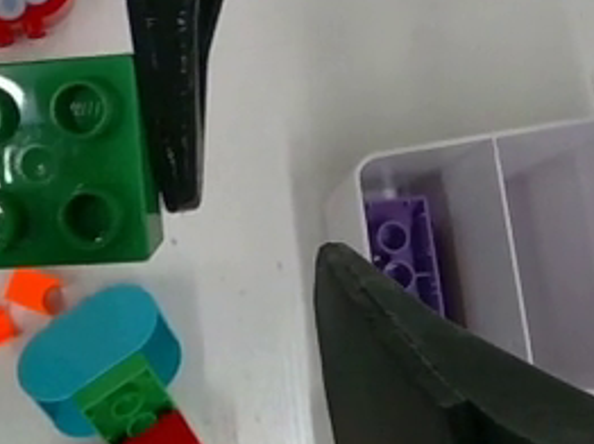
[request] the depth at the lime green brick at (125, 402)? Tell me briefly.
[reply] Roughly 0.353 meters.
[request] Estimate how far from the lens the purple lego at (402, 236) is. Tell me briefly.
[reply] Estimated at 0.366 meters.
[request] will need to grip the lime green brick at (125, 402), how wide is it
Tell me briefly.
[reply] The lime green brick at (125, 402): about 0.032 meters.
